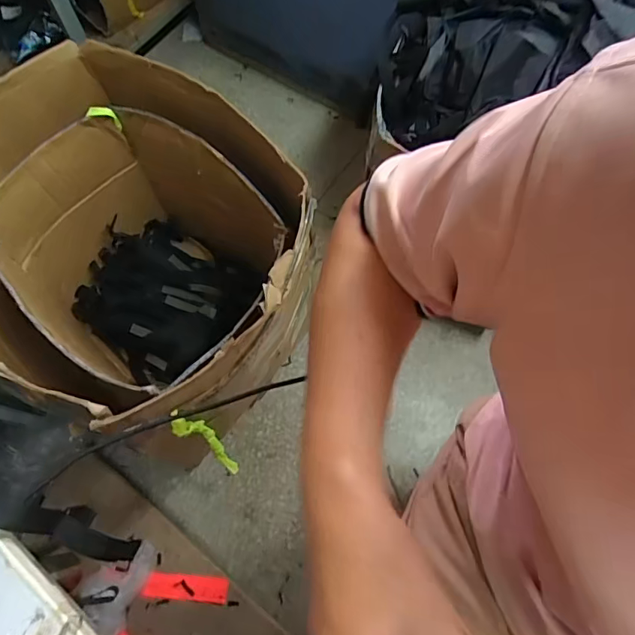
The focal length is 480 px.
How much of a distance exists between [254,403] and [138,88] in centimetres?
73.5

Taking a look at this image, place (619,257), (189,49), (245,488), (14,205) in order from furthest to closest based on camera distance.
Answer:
(189,49), (245,488), (14,205), (619,257)

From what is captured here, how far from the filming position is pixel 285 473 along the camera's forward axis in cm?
112.4

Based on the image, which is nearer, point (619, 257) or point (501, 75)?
point (619, 257)

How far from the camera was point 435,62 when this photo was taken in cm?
74.5

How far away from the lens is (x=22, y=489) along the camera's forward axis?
759mm

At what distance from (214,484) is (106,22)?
4.288 ft

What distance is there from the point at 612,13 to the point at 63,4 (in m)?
1.13

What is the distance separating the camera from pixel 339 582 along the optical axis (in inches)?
10.09

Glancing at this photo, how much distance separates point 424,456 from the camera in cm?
114.3

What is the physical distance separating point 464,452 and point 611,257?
320 mm

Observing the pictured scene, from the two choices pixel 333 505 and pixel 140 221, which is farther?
pixel 140 221

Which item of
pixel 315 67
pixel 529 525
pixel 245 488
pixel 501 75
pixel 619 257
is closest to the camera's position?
pixel 619 257

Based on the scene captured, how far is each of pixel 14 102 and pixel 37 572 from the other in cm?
77.5

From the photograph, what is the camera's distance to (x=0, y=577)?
387 mm

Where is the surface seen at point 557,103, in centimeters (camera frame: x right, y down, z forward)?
(9.8, -8.9, 20.2)

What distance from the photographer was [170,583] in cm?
87.9

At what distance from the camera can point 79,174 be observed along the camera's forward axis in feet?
2.99

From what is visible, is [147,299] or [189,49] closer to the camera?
[147,299]

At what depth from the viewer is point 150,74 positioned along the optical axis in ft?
2.55

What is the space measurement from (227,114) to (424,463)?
85.2 cm

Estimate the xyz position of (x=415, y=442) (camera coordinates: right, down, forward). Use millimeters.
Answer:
(216, 280, 1161)

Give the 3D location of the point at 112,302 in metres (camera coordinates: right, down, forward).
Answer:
(-0.503, -0.037, 1.118)
